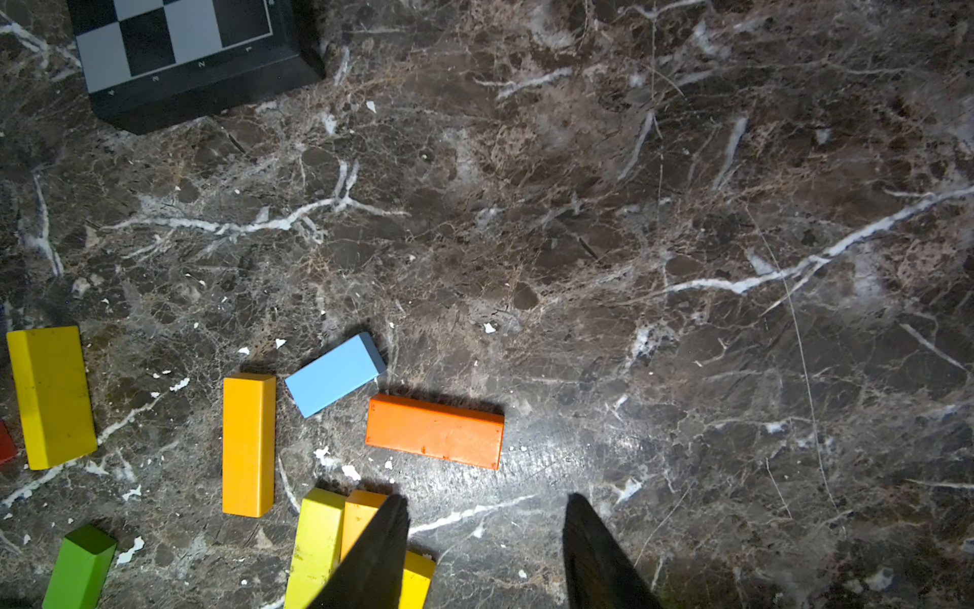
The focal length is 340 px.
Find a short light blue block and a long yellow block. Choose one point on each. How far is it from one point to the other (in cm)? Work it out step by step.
Short light blue block: pixel (350, 364), depth ≈ 21.9 cm
Long yellow block: pixel (248, 392), depth ≈ 22.8 cm
Gap in the image plane ≈ 7.4 cm
Depth gap = 22.8 - 21.9 = 0.9 cm
Distance = sqrt(gap in the image plane^2 + depth gap^2) = sqrt(7.4^2 + 0.9^2) = 7.5 cm
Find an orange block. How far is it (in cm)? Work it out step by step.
Pixel: (411, 426)
Opposite edges: (367, 418), (501, 443)
Size in pixels = sqrt((501 - 367)^2 + (443 - 418)^2) = 136 px
Actual size ≈ 8.7 cm
Distance = focal length * actual size / size in pixels = 340 * 8.7 / 136 = 21.7 cm
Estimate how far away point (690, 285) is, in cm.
20.9
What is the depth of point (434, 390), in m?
0.230
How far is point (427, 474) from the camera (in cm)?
23.4
